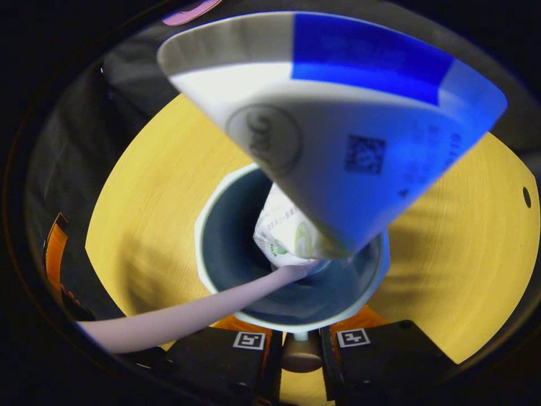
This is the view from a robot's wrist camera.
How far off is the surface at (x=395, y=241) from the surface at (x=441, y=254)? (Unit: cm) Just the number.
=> 7.7
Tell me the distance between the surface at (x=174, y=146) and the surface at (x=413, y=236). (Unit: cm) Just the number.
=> 44.2
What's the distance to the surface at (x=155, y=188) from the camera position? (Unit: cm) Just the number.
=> 29.7
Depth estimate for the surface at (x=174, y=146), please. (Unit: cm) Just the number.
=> 32.4
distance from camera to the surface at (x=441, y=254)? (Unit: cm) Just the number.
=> 14.0
